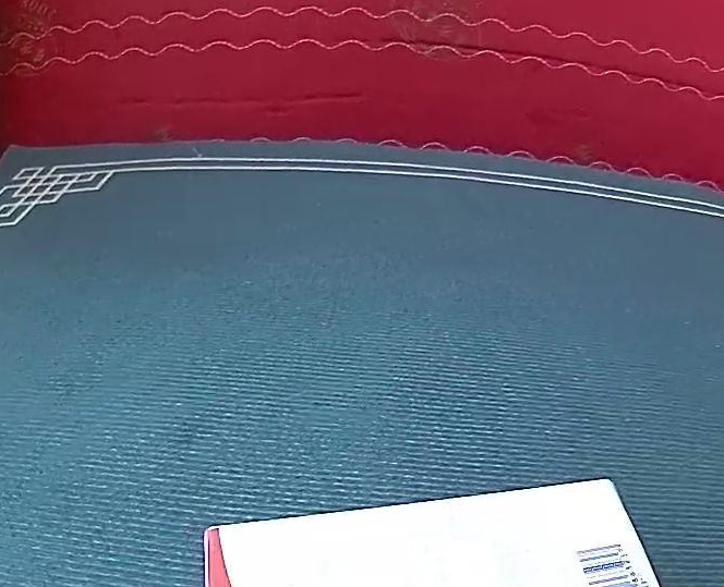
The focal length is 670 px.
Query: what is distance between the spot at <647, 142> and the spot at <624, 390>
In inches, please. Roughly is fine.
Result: around 13 in
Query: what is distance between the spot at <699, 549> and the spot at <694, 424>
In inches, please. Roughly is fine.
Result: around 2 in
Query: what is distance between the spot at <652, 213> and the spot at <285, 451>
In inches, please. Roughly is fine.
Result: around 11 in
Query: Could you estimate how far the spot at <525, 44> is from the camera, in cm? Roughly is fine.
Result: around 46 cm
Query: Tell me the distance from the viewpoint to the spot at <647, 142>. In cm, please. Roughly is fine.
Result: around 48 cm
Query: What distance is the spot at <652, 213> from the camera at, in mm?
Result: around 369 mm
